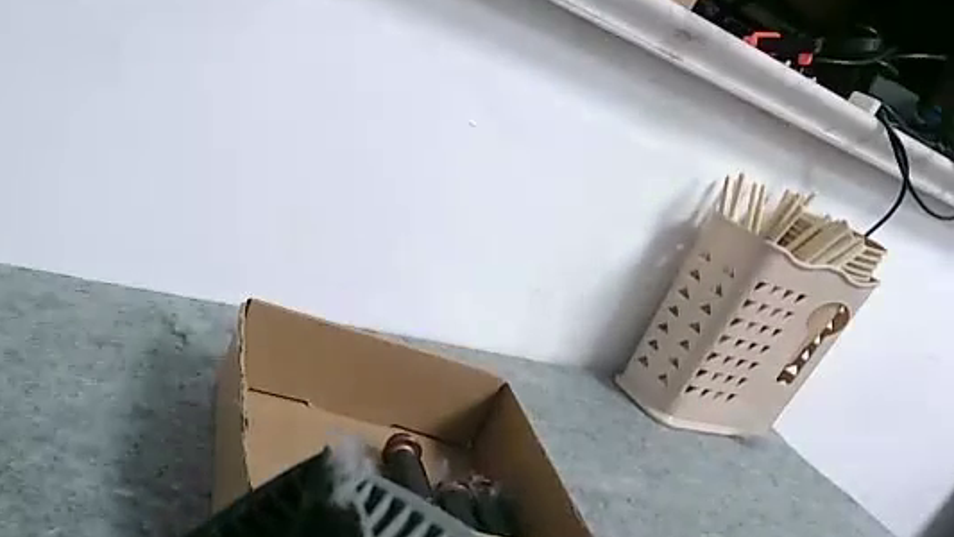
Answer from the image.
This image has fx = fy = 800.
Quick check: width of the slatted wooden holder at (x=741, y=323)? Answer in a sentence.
The width of the slatted wooden holder at (x=741, y=323) is 13.8 centimetres.
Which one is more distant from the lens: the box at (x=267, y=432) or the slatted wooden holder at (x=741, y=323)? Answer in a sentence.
Between the slatted wooden holder at (x=741, y=323) and the box at (x=267, y=432), the one that lies farther from the camera is the slatted wooden holder.
